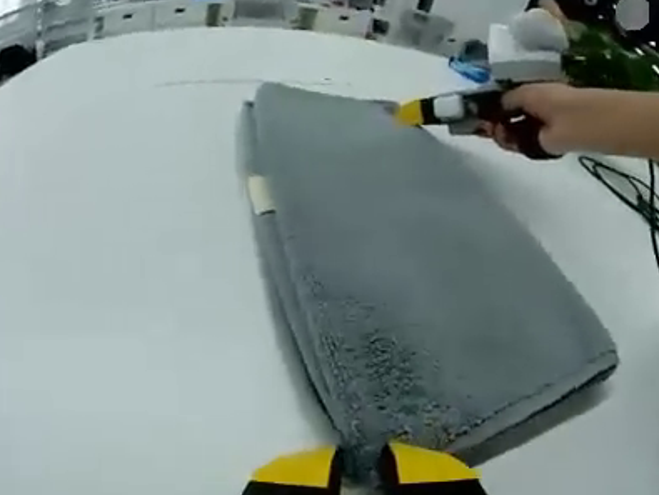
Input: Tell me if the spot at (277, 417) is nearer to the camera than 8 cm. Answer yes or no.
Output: no
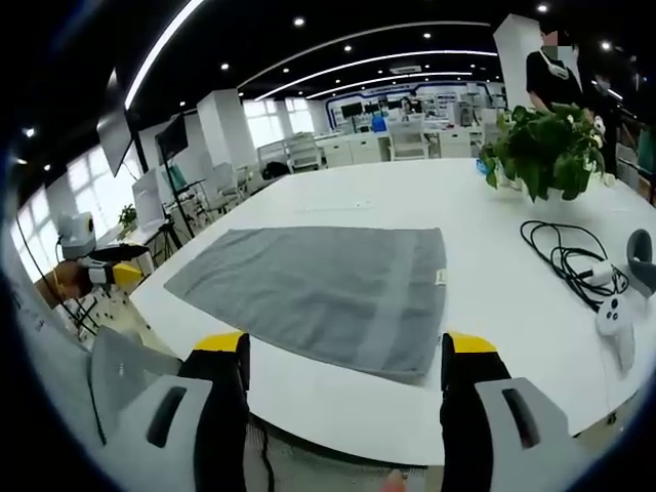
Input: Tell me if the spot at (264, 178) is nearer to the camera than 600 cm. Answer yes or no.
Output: yes
